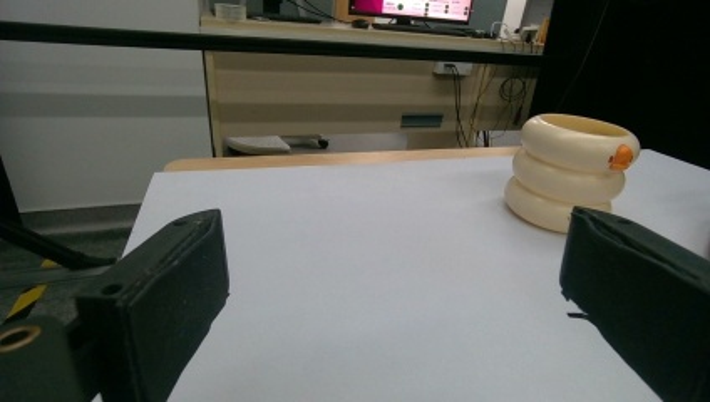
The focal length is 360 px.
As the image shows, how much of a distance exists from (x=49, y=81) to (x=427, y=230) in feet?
4.39

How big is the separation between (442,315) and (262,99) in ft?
4.30

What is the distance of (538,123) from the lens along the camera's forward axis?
13.65 inches

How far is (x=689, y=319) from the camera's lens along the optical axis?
0.203ft

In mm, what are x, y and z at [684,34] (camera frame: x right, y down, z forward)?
(884, -450, 975)

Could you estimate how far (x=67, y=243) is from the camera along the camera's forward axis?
1.29m

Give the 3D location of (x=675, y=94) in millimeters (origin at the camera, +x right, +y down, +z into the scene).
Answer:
(878, -293, 990)

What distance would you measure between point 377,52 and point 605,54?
77.9 centimetres

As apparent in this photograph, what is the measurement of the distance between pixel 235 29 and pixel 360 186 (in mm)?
1041

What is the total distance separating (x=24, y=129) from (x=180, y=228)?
1.49 meters

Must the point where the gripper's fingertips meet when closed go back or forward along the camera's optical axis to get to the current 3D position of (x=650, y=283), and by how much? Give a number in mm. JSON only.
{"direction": "back", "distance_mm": 46}

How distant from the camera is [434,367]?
0.21 meters

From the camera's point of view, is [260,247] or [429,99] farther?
[429,99]

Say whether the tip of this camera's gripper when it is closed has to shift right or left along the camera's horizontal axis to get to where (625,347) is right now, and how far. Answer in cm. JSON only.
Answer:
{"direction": "right", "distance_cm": 4.6}

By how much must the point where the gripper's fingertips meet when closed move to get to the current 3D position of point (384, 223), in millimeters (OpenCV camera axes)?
(18, 14, 236)

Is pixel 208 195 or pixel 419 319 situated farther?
pixel 208 195

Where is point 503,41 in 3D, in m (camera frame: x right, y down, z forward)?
(0.604, -0.656, 1.481)

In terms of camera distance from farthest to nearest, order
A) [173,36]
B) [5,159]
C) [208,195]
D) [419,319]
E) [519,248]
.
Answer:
[5,159] → [173,36] → [208,195] → [519,248] → [419,319]

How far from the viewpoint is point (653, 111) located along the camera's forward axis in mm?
1052

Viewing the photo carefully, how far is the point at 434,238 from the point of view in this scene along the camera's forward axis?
0.33m

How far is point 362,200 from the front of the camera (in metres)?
0.39

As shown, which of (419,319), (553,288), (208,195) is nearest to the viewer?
(419,319)

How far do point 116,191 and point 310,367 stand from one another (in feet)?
4.67

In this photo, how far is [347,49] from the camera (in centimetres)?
109.4

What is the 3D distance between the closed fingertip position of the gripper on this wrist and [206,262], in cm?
5.4

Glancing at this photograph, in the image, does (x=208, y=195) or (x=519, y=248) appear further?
(x=208, y=195)

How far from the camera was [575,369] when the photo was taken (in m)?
0.21
